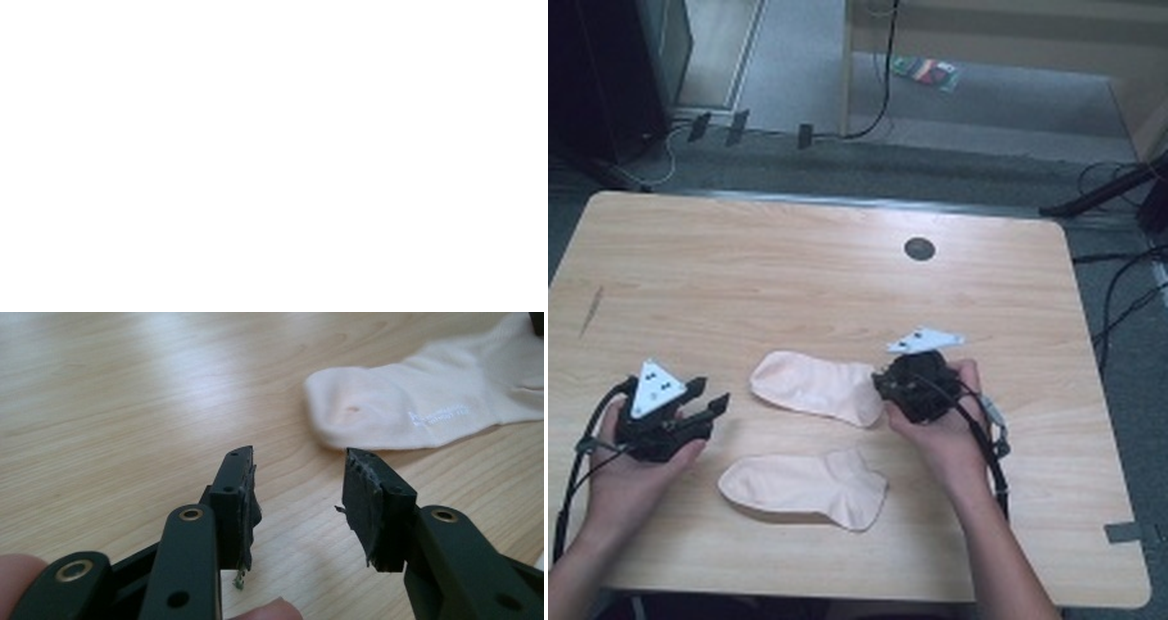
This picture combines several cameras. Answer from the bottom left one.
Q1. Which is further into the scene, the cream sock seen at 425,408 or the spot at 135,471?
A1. The cream sock seen at 425,408

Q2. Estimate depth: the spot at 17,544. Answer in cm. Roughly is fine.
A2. 12 cm

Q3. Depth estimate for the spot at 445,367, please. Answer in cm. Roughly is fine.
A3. 22 cm

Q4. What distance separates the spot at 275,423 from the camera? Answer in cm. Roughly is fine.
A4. 18 cm

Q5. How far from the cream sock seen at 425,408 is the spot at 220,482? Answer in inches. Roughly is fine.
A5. 6 in

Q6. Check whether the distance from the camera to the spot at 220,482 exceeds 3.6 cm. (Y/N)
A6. Y

